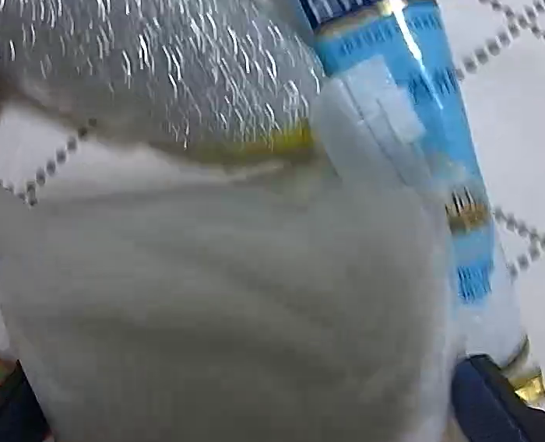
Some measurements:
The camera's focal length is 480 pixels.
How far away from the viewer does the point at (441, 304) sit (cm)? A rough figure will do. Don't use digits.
Nine centimetres
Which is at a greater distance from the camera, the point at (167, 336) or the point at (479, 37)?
The point at (479, 37)
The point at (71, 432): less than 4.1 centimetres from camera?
Nope
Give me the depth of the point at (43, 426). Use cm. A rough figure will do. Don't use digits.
Nine centimetres
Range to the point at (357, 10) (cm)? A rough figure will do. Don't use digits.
Ten centimetres
